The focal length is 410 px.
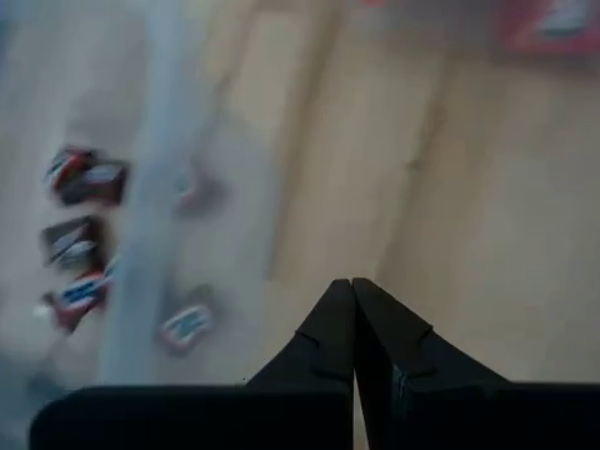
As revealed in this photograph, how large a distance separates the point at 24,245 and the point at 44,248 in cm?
2.2

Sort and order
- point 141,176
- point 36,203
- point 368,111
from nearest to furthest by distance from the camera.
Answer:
point 368,111
point 141,176
point 36,203

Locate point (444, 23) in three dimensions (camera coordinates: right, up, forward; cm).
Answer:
(8.8, 12.3, 24.5)

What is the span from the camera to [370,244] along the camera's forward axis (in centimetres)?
24.4

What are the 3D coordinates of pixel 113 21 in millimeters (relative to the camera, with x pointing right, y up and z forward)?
(-149, 162, 324)

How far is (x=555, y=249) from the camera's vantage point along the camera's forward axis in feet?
0.702

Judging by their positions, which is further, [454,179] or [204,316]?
[204,316]

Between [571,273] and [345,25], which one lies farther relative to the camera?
[345,25]

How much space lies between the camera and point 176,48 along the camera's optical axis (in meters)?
0.303

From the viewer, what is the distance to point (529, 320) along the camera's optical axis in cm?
21.4

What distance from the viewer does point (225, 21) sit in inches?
11.50

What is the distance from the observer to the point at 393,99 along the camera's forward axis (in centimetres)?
24.9

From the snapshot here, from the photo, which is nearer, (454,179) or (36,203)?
(454,179)

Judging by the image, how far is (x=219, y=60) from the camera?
290 millimetres

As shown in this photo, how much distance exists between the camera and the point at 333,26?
10.49 inches

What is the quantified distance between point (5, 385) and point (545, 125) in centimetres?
42.1

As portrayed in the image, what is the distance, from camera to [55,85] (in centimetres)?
33.5

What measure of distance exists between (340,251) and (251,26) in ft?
0.559

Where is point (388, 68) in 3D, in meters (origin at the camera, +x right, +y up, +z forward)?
(0.055, 0.098, 0.252)

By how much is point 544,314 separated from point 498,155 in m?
0.091

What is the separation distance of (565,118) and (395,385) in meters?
0.220

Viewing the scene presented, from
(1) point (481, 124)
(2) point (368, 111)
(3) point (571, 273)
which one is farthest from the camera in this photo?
(2) point (368, 111)

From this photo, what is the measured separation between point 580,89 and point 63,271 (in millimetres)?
367
